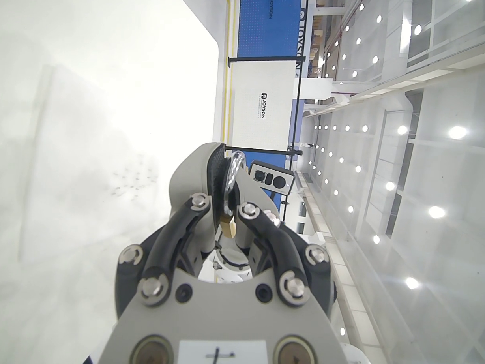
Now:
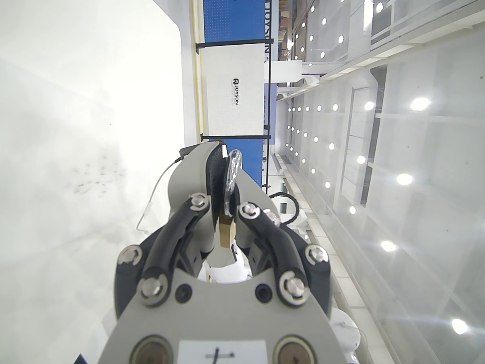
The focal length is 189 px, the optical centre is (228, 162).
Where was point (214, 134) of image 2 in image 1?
[237, 145]
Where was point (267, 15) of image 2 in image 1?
[300, 33]
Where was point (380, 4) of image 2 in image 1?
[418, 26]
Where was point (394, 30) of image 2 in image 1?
[432, 54]
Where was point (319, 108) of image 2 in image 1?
[347, 128]
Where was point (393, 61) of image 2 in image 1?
[430, 86]
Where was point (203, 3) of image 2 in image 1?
[239, 20]
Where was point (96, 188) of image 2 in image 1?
[130, 192]
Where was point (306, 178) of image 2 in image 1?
[327, 199]
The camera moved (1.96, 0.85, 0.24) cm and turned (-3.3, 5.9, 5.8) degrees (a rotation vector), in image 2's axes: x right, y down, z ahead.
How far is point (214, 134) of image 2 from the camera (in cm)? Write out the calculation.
In image 1: (237, 145)
Lens distortion: small
With the camera's turn undone = (237, 145) rotated by (3.3, -5.9, -5.8) degrees = (215, 134)
Disparity in x = 215 - 214 = 1 px, too small to triangulate
Depth by eye: about 326.0 cm
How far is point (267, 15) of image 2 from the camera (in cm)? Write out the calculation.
In image 1: (300, 33)
Lens distortion: small
With the camera's turn undone = (300, 33) rotated by (3.3, -5.9, -5.8) degrees = (267, 15)
Disparity in x = 267 - 267 = 0 px, too small to triangulate
Depth by eye: about 266.7 cm
